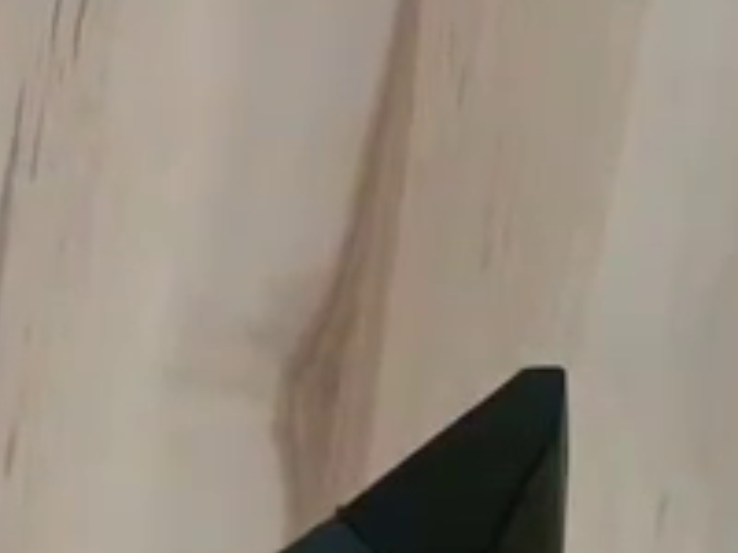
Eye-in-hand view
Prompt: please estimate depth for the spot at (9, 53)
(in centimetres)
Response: 26.6 centimetres

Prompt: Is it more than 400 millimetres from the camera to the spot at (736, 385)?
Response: no

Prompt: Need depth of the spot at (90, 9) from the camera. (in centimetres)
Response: 25.4 centimetres

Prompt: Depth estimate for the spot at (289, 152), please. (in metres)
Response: 0.229 metres

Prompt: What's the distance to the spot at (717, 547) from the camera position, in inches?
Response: 7.4 inches

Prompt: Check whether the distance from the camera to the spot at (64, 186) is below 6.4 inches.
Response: no

